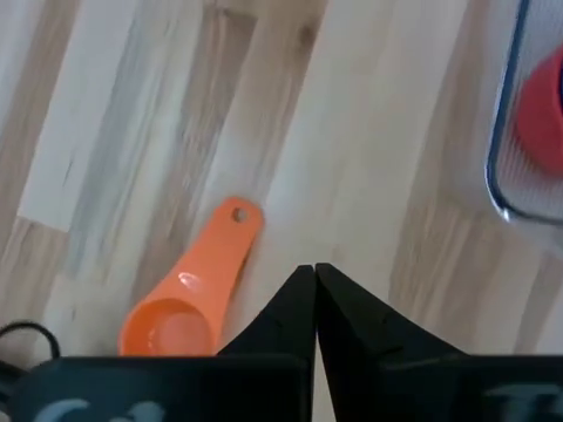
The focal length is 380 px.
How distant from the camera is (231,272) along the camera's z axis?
0.236 metres

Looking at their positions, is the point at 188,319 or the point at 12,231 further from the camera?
the point at 12,231

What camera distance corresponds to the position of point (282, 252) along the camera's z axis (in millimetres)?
256

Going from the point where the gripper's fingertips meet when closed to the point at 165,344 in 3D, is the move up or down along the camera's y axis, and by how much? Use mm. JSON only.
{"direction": "down", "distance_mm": 67}

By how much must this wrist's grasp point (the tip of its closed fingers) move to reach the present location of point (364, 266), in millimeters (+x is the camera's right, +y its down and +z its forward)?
(45, 16, 141)

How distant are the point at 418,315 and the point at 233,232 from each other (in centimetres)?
13.1

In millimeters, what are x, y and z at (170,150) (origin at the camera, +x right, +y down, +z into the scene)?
(-78, -42, 266)

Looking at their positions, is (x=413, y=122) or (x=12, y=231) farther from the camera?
(x=12, y=231)

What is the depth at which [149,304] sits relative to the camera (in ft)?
0.758

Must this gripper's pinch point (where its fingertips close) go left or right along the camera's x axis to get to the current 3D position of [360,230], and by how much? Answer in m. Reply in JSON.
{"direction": "right", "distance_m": 0.043}

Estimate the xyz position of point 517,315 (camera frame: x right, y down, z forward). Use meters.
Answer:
(0.150, 0.067, 0.240)

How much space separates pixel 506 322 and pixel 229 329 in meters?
0.180

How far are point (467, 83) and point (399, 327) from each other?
0.756ft

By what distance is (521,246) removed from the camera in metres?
0.241

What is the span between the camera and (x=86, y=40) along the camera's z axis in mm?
275

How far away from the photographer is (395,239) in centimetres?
24.9

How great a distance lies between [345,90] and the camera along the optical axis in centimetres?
25.5

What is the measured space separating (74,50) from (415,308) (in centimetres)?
30.2

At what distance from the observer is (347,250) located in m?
0.252

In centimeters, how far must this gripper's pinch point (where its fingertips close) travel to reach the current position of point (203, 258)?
14.2

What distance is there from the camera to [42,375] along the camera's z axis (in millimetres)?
35

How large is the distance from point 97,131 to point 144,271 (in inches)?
4.19

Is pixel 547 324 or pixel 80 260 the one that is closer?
pixel 547 324

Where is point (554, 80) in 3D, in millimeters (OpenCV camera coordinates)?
(133, -64, 186)

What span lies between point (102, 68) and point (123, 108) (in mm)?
34
